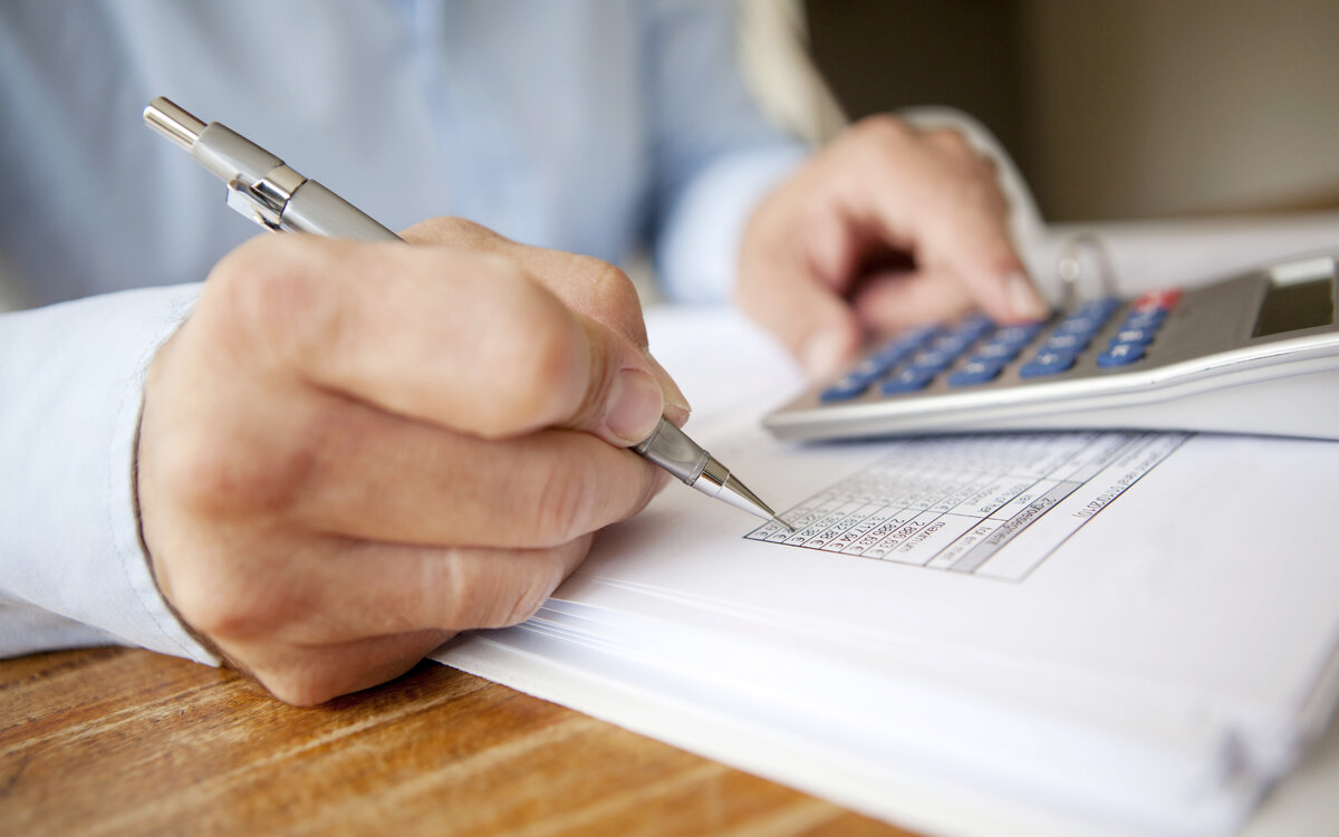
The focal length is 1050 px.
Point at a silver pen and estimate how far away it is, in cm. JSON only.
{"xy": [343, 220], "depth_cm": 17.8}
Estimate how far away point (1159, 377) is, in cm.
20.4
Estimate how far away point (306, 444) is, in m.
0.150
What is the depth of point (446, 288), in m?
0.145
